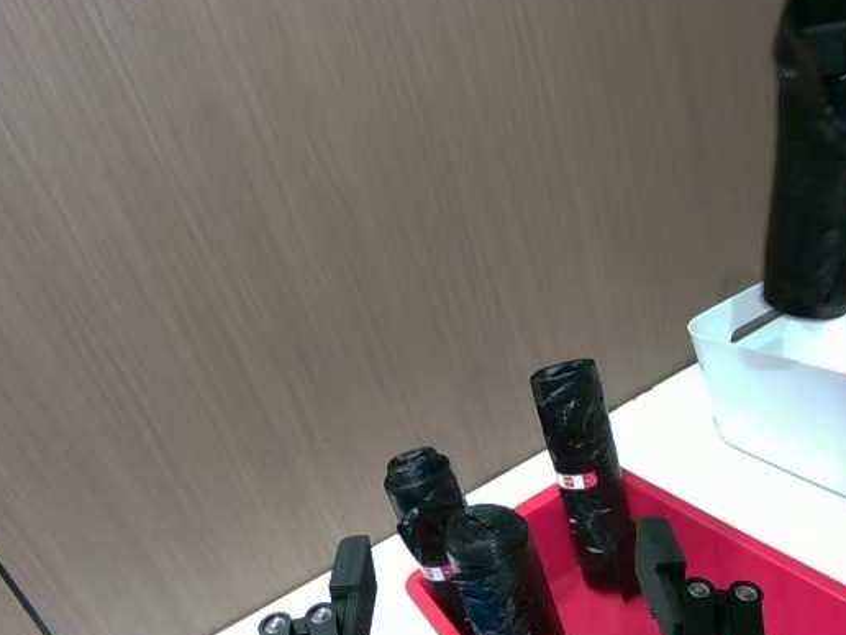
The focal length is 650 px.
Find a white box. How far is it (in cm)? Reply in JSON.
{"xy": [833, 401], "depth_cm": 44.1}
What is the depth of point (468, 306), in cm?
60.2
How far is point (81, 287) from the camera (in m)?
0.46
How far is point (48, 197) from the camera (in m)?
0.44
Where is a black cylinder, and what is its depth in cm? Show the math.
Location: (499, 573)
Endpoints: (466, 611), (547, 584)
Span in pixels = sqrt((547 - 466)**2 + (611 - 584)**2) = 85 px
Physical span ~ 4.1 cm
Depth = focal length * physical span / span in pixels = 650 * 4.1 / 85 = 31.4 cm
